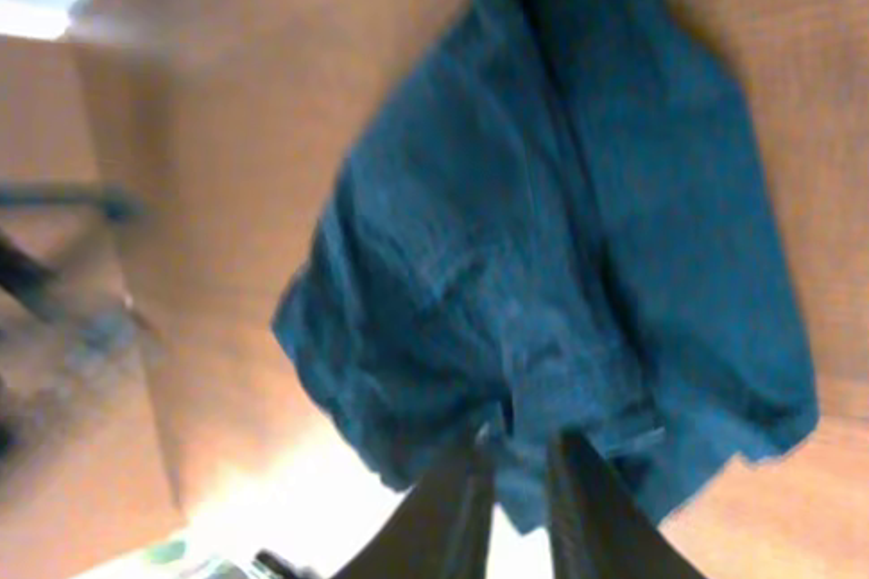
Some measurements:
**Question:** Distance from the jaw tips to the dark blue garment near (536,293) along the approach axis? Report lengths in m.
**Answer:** 0.168 meters.

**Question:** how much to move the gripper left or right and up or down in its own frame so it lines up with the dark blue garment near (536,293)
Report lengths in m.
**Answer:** Right 0.007 meters, down 0.032 meters.

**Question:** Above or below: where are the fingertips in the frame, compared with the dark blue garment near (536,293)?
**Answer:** Below.

